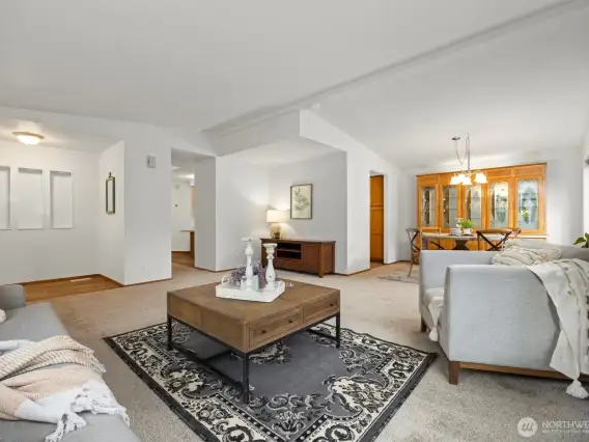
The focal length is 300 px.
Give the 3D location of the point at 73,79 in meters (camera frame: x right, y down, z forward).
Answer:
(-2.39, -1.52, 3.17)

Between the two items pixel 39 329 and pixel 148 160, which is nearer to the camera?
pixel 39 329

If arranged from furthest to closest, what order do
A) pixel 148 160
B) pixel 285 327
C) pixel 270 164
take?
pixel 270 164
pixel 148 160
pixel 285 327

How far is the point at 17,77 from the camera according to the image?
3029 mm

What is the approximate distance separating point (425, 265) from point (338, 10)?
7.39ft

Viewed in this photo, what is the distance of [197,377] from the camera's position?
77.4 inches

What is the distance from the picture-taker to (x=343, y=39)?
2801 millimetres

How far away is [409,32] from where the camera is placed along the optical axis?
275 cm

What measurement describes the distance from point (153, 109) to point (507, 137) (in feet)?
18.5

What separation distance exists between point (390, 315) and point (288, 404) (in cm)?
193

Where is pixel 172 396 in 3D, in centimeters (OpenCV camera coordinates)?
(-71, 102, 174)

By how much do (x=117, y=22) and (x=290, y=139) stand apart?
107 inches

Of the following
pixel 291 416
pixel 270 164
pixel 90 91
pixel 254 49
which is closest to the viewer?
pixel 291 416

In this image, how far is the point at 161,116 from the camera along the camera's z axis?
4509 millimetres

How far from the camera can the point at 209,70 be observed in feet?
10.6

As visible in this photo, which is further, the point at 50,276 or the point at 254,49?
the point at 50,276

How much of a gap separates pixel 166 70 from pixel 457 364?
144 inches

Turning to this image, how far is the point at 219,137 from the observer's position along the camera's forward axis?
577 centimetres

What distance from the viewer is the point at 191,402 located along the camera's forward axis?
170 cm

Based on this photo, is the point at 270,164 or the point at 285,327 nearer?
the point at 285,327

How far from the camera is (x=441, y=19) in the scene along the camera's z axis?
8.50ft

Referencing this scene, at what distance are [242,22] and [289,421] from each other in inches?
112

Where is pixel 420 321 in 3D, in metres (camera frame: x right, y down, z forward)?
(1.24, 0.99, 3.09)
